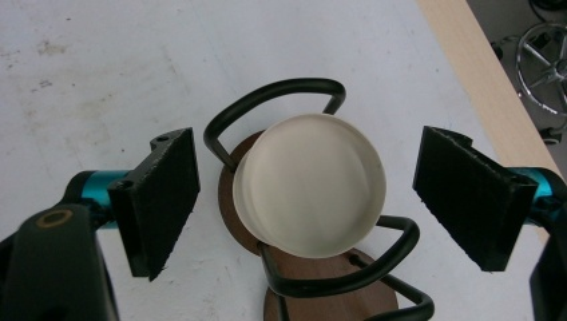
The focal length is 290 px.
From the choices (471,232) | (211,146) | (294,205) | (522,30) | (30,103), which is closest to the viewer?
(471,232)

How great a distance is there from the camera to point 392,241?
0.820 ft

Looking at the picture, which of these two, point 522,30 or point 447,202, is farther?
point 522,30

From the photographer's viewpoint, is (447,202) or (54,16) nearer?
(447,202)

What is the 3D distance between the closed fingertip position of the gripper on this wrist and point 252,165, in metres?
0.021

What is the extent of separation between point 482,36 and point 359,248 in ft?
0.874

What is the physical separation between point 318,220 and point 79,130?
8.75 inches

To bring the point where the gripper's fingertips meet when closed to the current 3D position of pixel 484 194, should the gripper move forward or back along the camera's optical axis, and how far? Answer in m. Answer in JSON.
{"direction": "back", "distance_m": 0.034}

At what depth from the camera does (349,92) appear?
0.869 feet

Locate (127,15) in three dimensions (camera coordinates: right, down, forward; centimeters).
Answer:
(-13.6, -12.6, 25.1)

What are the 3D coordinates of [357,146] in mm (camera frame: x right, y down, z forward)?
(29, -5, 113)

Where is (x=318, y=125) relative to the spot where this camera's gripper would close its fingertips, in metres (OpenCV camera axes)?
(0.005, -0.020, 0.001)

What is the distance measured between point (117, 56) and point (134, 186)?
22.5 cm

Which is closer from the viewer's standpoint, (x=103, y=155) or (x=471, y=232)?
(x=471, y=232)

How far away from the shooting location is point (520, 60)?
3.382 ft

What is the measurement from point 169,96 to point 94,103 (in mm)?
60

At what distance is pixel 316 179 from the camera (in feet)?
0.363

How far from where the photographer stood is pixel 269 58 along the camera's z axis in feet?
0.855

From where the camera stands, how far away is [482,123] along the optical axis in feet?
0.903

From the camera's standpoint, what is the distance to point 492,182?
2.96 inches

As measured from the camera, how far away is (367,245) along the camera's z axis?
247mm

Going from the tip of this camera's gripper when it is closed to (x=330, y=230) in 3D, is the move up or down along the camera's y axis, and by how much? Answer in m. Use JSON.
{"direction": "down", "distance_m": 0.020}

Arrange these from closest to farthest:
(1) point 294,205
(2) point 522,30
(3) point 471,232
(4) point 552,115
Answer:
1. (3) point 471,232
2. (1) point 294,205
3. (4) point 552,115
4. (2) point 522,30

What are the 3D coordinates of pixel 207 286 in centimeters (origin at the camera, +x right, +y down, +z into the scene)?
(-5.9, 10.0, 22.8)

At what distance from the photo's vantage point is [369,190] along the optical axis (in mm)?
111

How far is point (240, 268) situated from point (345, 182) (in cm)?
15.6

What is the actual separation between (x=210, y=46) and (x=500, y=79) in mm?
301
